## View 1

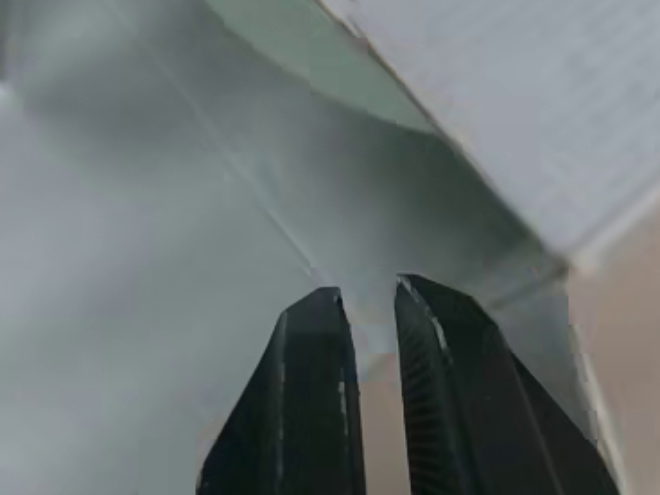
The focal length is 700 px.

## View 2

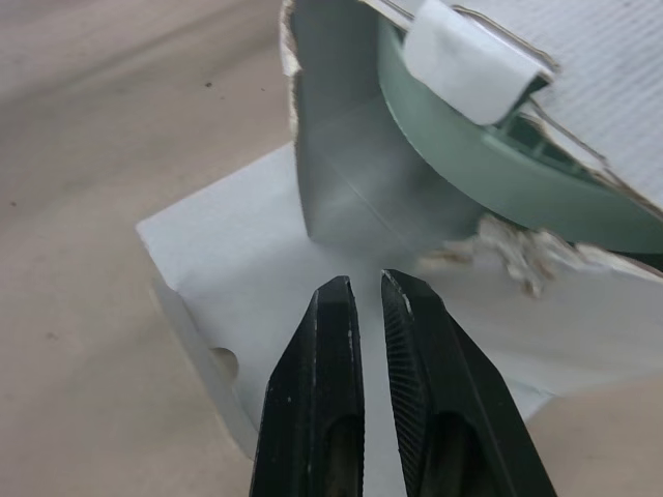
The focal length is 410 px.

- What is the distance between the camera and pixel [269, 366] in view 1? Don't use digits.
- Eight centimetres
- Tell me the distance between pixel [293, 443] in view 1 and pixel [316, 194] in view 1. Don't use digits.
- Eleven centimetres
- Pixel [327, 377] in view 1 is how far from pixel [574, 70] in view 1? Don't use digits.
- Five centimetres
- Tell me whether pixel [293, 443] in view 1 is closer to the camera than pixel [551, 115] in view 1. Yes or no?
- Yes
